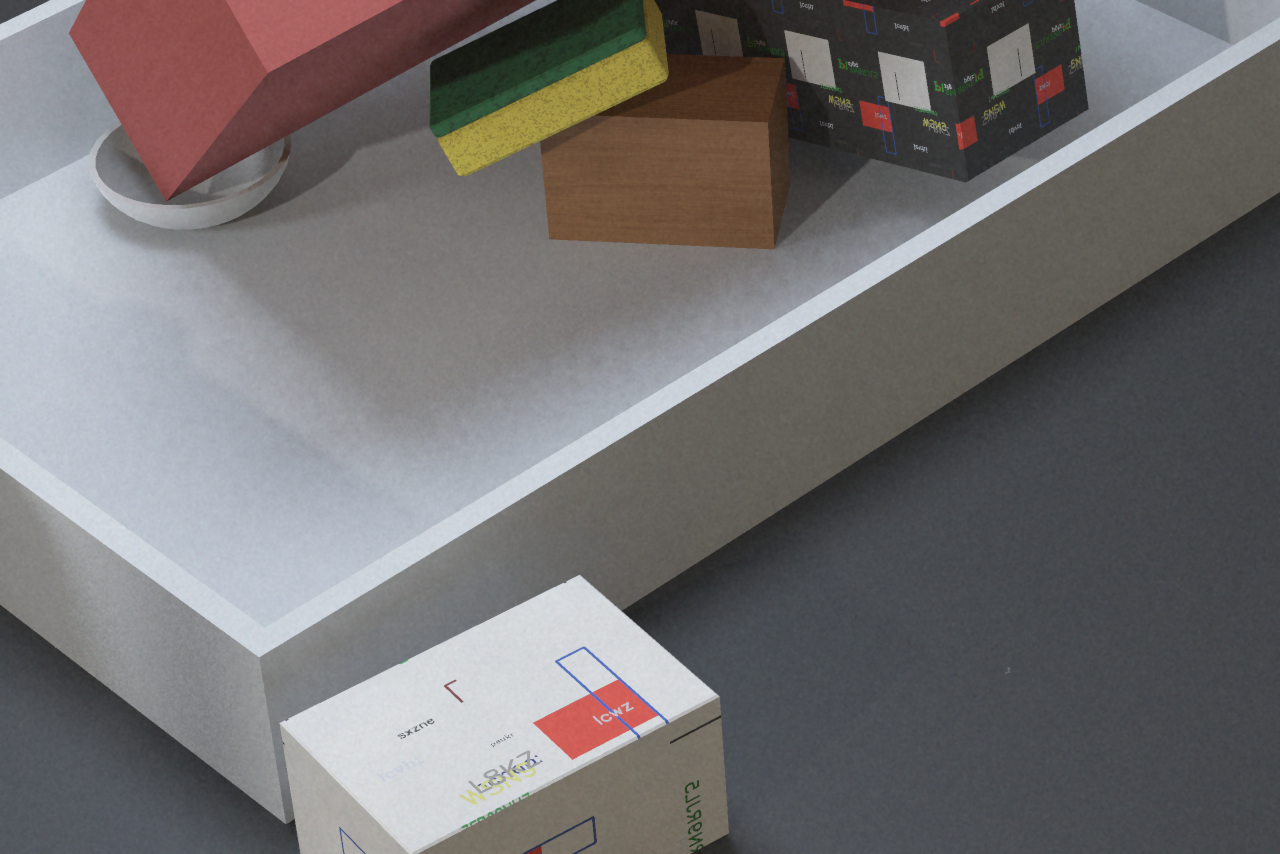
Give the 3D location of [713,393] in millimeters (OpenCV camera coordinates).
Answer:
(26, -12, 1383)

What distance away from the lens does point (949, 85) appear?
1512 mm

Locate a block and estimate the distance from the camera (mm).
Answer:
[678,160], 1552 mm

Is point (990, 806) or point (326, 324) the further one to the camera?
point (326, 324)

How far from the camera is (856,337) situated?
1.428m

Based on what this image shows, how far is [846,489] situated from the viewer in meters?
1.447

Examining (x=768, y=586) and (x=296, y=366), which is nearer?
(x=768, y=586)

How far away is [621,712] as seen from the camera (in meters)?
1.261

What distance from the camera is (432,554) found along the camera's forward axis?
1314mm

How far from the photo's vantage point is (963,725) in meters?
1.339

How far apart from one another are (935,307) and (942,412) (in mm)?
48

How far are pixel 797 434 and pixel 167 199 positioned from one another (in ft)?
1.033

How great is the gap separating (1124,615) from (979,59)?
256mm

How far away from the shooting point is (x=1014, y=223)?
57.72 inches

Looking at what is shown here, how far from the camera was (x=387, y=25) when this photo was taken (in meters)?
1.416

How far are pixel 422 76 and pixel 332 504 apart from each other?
0.985 ft

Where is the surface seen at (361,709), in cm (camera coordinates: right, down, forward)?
(-9.1, 9.3, 127.0)

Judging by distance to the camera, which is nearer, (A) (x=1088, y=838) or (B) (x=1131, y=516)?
(A) (x=1088, y=838)
